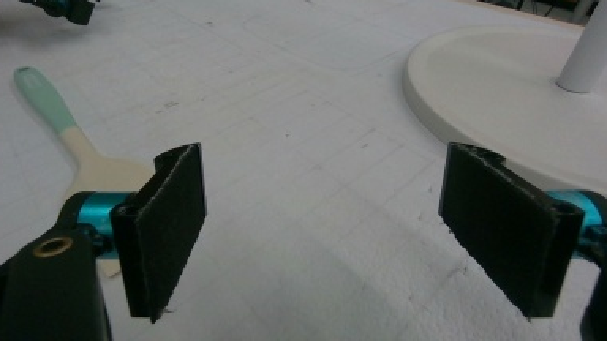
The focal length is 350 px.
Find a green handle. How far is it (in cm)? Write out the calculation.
Location: (40, 92)
Edge pixels: (33, 108), (55, 90)
Apparent span = sqrt((55 - 33)^2 + (108 - 90)^2) = 28 px
Actual span ≈ 1.9 cm
Depth = focal length * actual span / apparent span = 350 * 1.9 / 28 = 23.8 cm
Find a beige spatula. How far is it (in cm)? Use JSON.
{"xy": [105, 174], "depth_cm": 17.5}
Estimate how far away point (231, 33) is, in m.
0.316
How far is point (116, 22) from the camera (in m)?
0.341
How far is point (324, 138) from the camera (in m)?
0.198
